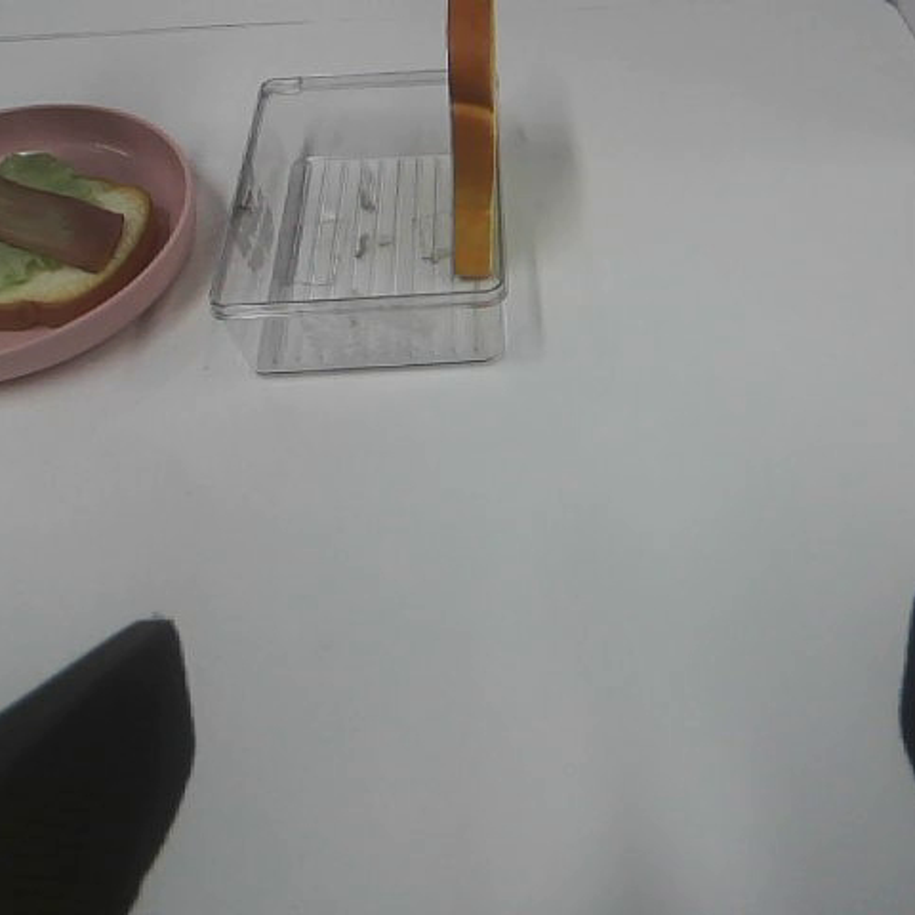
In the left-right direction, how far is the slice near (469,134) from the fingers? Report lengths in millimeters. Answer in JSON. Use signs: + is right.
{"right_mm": -21}
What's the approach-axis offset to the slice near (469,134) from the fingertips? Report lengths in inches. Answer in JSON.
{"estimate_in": 13.6}
